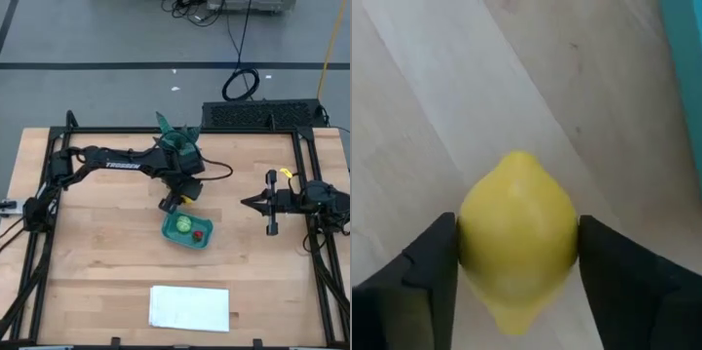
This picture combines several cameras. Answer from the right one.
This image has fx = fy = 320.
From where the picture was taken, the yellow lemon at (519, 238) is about 4 inches away.
